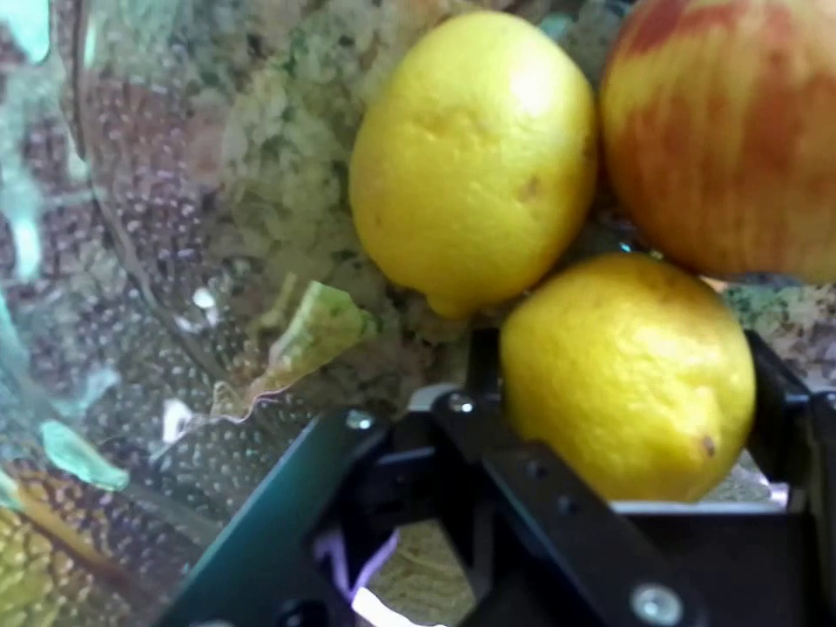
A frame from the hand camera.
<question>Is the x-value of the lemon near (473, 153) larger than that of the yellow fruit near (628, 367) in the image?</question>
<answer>no</answer>
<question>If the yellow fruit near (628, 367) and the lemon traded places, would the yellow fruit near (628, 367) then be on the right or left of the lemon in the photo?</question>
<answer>left</answer>
